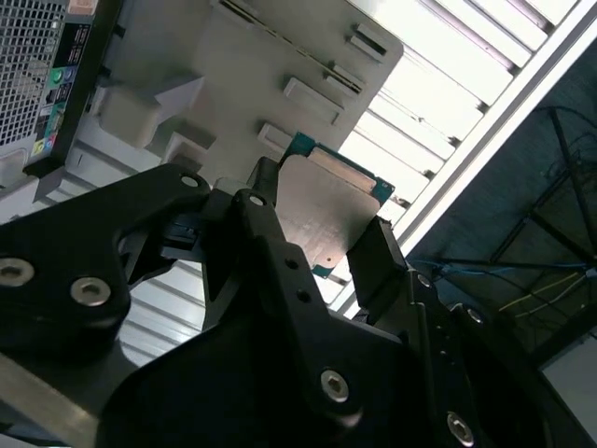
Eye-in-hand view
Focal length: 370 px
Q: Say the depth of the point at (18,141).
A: 295 millimetres.
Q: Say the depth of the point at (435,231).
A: 1330 millimetres.
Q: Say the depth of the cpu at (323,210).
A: 144 millimetres.
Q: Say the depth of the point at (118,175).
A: 386 millimetres.
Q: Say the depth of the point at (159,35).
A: 321 millimetres.
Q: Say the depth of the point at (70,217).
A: 73 millimetres.
